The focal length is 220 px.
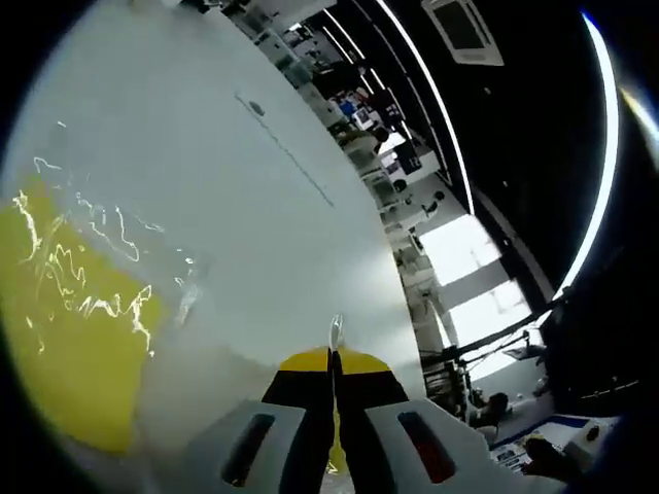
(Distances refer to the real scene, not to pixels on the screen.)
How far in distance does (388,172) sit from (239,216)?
386.8 centimetres

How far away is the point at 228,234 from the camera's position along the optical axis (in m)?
0.163

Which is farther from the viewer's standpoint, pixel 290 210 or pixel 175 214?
pixel 290 210

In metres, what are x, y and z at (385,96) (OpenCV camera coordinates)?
(0.774, -2.260, 2.633)

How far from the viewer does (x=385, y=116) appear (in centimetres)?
288.9

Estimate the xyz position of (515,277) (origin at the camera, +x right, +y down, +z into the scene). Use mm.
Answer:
(4170, 695, 3689)

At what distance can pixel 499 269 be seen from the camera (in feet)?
13.246

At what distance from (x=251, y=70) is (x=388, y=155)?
3526 millimetres

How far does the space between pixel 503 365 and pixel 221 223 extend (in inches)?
192.73

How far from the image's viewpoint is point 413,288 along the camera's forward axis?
188.69 inches

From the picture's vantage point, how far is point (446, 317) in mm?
4038

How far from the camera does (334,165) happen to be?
0.643 metres

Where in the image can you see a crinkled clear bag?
[155, 278]

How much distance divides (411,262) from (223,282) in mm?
4748

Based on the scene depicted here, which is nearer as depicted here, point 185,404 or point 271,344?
point 185,404

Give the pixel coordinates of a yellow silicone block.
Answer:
(73, 329)

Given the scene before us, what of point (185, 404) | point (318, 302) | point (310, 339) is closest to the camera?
point (185, 404)

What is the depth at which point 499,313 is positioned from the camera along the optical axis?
352.5 cm

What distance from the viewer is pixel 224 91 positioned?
0.783 ft
